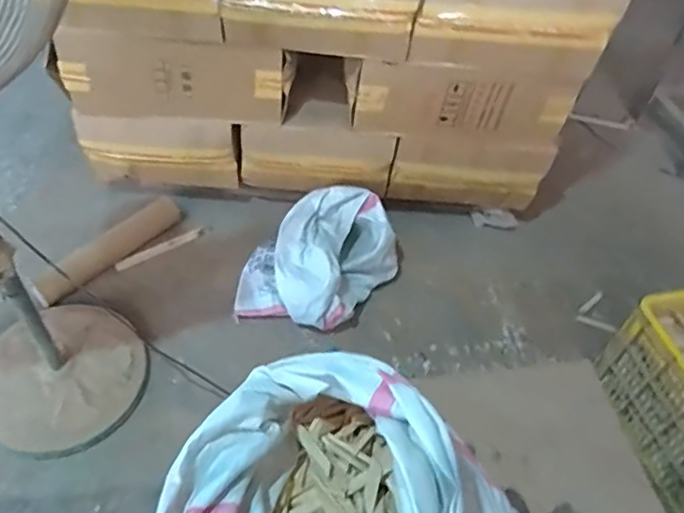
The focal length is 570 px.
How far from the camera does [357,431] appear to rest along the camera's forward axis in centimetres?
86.7

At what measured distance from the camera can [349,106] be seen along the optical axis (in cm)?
154.8

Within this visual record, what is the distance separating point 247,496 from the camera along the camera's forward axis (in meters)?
0.714

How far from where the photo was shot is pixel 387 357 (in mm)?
1547

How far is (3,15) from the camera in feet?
2.132

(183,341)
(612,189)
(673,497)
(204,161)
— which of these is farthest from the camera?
(612,189)

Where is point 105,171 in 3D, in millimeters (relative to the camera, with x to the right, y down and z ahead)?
(-730, -261, 1729)

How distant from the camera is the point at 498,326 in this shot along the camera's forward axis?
1.657m

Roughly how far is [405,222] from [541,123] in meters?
0.503

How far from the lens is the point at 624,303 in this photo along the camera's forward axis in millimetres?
1682

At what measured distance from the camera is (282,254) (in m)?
1.535

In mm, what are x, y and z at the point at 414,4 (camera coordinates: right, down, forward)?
(159, -564, 1293)

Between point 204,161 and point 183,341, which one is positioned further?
point 204,161

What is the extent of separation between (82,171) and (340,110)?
1.035 meters

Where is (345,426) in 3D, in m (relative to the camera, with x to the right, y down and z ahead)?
(0.004, 0.260, 0.871)

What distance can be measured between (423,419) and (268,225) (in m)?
1.215

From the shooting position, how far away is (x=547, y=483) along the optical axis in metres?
0.943

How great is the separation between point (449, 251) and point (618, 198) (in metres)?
0.629

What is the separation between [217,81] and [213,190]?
0.390 meters

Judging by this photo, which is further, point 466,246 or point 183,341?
point 466,246

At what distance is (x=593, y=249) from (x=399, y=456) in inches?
55.78

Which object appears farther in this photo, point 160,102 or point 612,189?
point 612,189

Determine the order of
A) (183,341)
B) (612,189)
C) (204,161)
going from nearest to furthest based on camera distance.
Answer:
1. (183,341)
2. (204,161)
3. (612,189)
